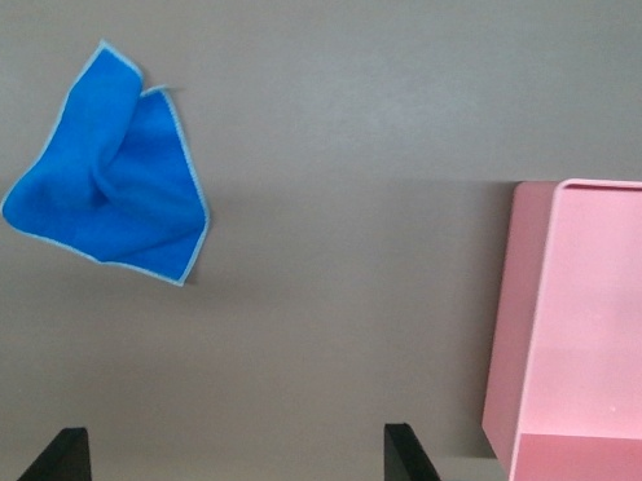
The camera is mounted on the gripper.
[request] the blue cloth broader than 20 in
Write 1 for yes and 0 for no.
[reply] 0
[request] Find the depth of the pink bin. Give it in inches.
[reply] 23.2 in.
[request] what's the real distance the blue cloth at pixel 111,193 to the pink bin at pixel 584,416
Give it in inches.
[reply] 23.7 in.
